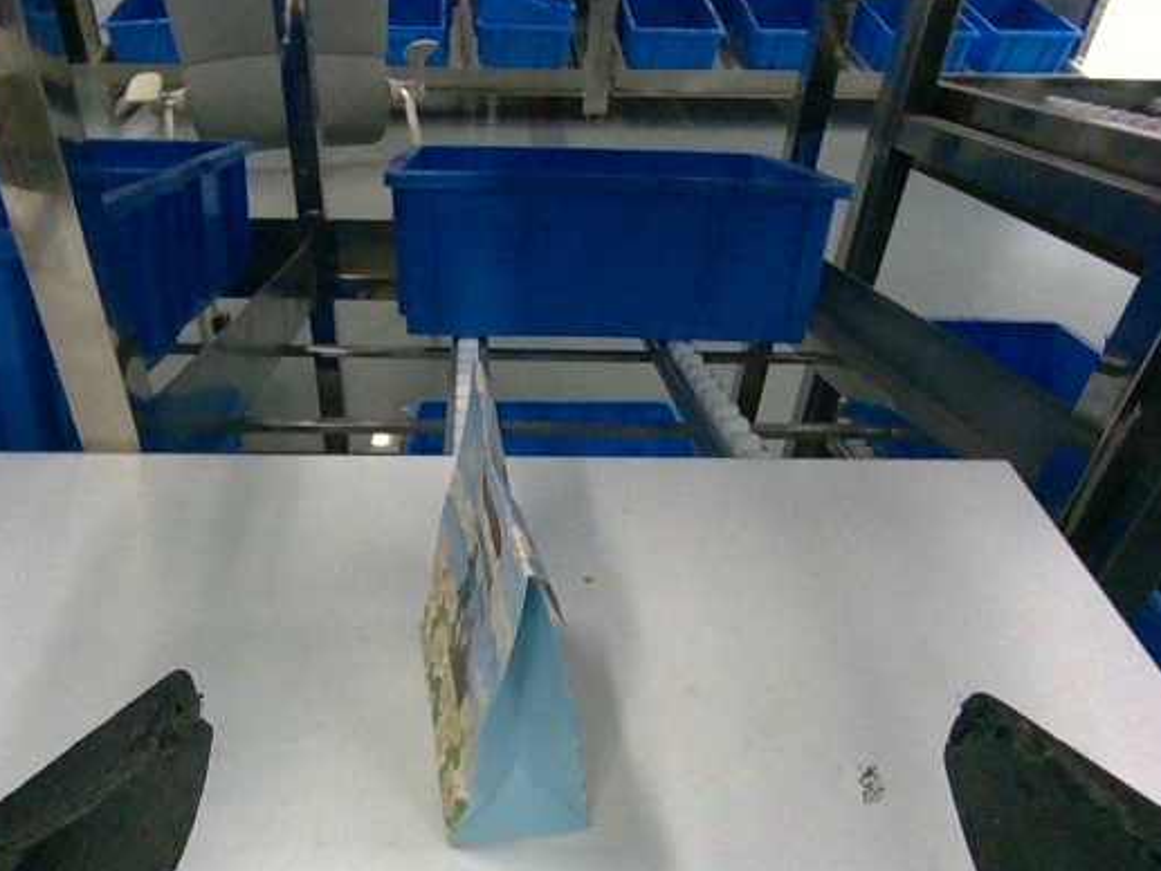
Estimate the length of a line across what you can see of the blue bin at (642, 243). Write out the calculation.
Real size ≈ 43.0 cm
Edge pixels: (397, 239), (824, 247)
Size in pixels = √((824 - 397)² + (247 - 239)²) = 427 px
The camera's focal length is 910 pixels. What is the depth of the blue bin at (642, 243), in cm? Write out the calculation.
Distance from the camera = focal length · real size / size in pixels = 910 · 43.0 / 427 = 91.6 cm
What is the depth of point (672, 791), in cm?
37.2
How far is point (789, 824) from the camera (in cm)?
36.0
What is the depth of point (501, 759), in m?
0.320
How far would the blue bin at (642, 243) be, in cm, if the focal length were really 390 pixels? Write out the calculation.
Distance from the camera = focal length · real size / size in pixels = 390 · 43.0 / 427 = 39.3 cm
